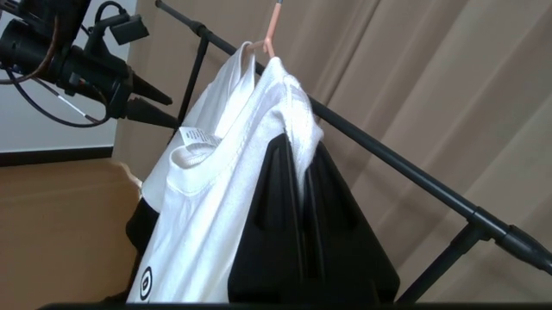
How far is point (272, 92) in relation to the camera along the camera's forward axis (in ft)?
0.46
